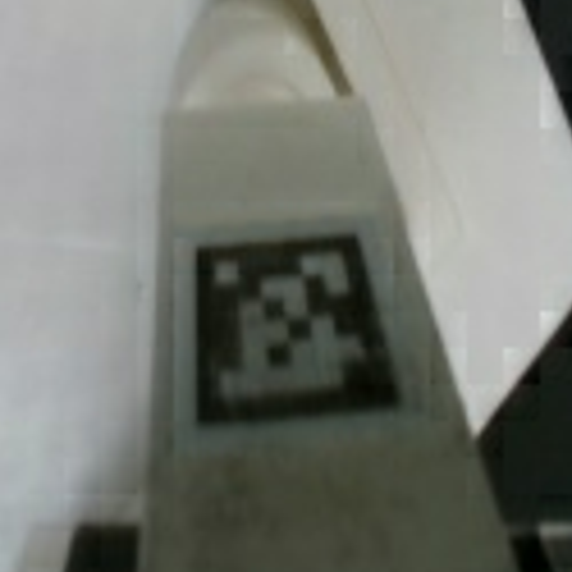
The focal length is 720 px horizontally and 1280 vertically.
what depth is the surface at (450, 212) at
(in m) -> 0.127
How far does the surface at (565, 48) lie from the point of view of this shot in m? -> 0.153
What is the true 3D distance from the surface at (519, 93) to the surface at (565, 48) in m? -> 0.036
How far is the surface at (519, 93) from where the picture was taken in m? -> 0.124
Is the surface at (29, 176) more than 0.3 metres from where the picture was taken? -> no
What distance is the surface at (240, 20) from the camera at in m? -> 0.130
how far is it the surface at (38, 217) to the surface at (240, 20)
(in m) -> 0.049
